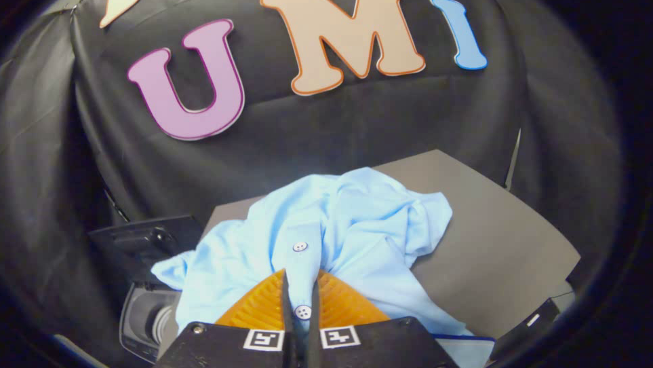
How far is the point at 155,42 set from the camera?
29.9 cm

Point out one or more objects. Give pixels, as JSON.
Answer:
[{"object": "grey tabletop", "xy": [493, 231]}]

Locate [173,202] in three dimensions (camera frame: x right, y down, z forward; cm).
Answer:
(-45.6, 6.7, 55.1)

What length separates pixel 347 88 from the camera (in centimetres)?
45.5

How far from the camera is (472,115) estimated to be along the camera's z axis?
1.811ft

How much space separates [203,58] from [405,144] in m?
0.55

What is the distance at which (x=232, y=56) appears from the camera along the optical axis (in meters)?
0.37

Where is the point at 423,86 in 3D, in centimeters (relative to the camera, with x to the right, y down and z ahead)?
(25.6, -28.1, 48.1)

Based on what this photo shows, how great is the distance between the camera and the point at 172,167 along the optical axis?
0.50 meters

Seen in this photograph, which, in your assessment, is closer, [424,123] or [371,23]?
[371,23]

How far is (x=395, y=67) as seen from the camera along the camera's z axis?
1.444ft

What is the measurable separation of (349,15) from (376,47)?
0.11 meters

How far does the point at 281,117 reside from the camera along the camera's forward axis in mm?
464

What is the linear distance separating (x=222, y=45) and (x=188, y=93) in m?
0.15

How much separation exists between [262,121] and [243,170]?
154 millimetres

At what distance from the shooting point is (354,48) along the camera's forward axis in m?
0.40

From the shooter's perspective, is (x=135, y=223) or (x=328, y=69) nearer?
(x=135, y=223)

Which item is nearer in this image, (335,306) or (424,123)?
(335,306)
